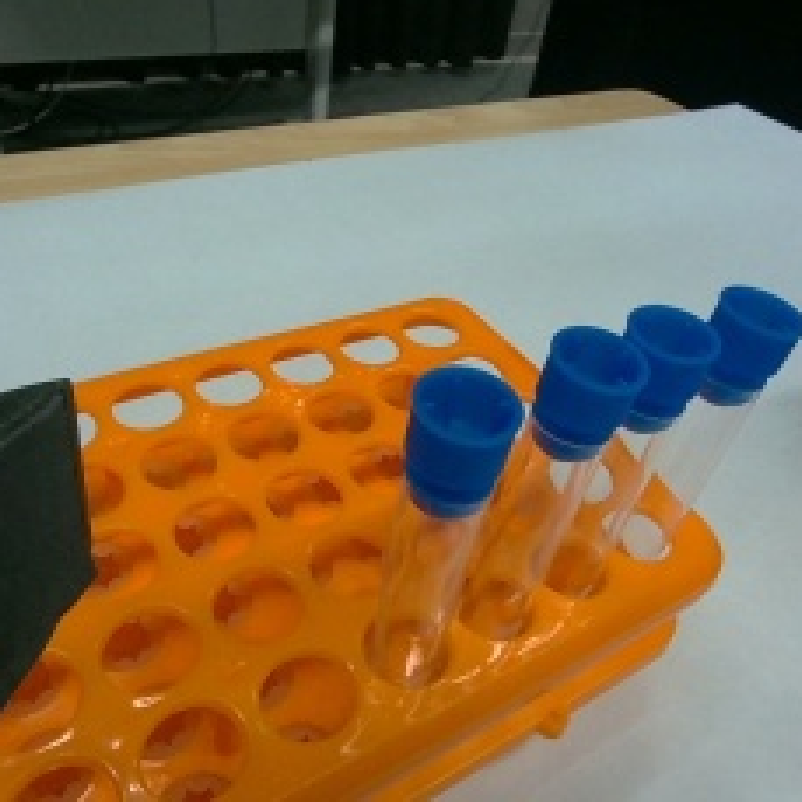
The blue cap @ x=464, y=404 is placed, relative to the orange plastic rack @ x=201, y=695, to the right in this shot.
Looking at the image, the blue cap @ x=464, y=404 is positioned relative to the orange plastic rack @ x=201, y=695 in this vertical direction: up.
